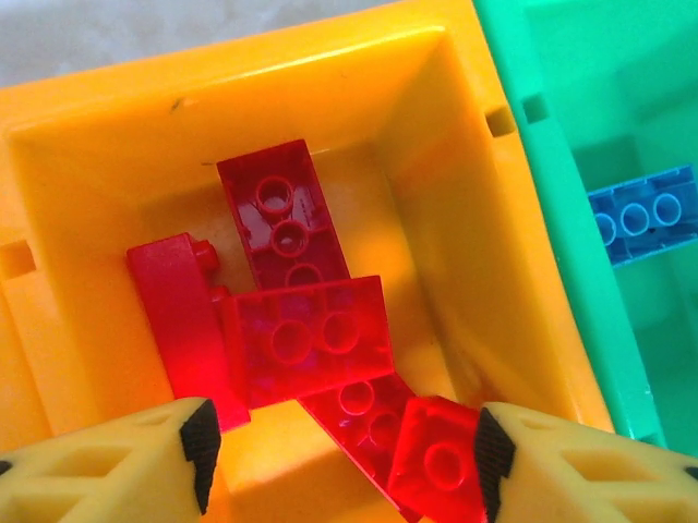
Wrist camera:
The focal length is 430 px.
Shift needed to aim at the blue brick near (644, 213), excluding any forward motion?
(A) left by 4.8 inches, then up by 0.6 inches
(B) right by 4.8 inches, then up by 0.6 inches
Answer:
(B)
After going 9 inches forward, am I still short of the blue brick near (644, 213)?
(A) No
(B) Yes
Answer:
(A)
